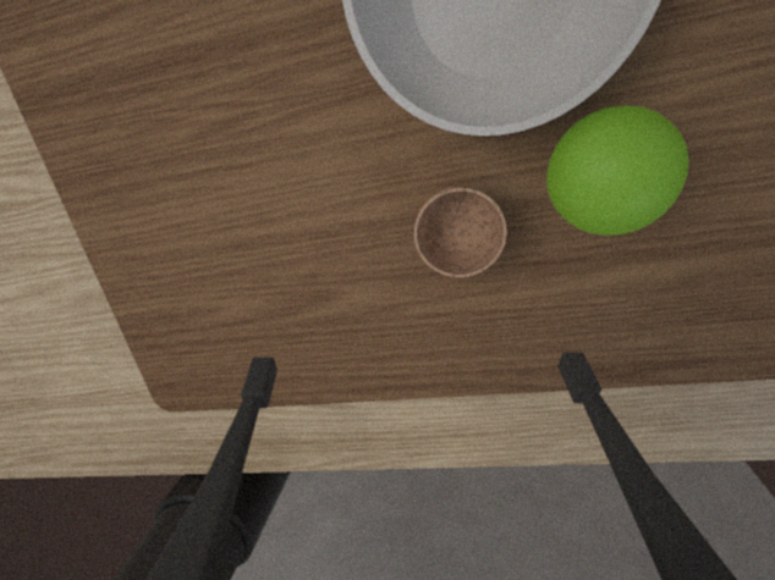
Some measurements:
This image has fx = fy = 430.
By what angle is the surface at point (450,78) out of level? 43°
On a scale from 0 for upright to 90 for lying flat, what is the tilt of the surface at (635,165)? 78°
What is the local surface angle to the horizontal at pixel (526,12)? 0°
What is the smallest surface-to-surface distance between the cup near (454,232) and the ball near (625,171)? 2.3cm
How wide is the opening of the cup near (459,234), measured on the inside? 4.3cm
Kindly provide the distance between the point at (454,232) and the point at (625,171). 9.1cm
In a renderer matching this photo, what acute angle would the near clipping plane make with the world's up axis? 66°
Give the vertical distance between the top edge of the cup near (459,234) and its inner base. 2.5cm
